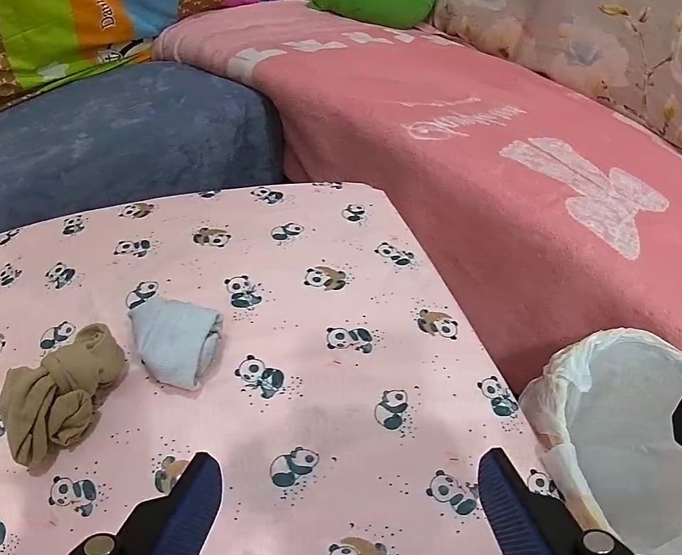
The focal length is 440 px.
Of pixel (361, 148) and pixel (239, 486), the one nearer the lens is pixel (239, 486).
Of pixel (317, 85) and pixel (63, 301), the one nearer the lens is pixel (63, 301).
Of pixel (667, 128) and pixel (257, 189), the one nearer the lens is pixel (257, 189).
